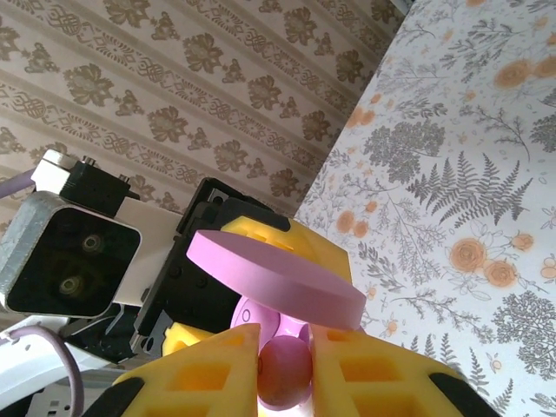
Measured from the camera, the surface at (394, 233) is 19.1 inches away.
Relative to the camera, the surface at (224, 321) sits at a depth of 6.9 inches.
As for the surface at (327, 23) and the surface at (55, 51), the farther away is the surface at (327, 23).
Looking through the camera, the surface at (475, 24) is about 19.8 inches away.
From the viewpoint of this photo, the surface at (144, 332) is 6.2 inches away.
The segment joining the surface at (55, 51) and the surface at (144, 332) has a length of 21.7 inches.
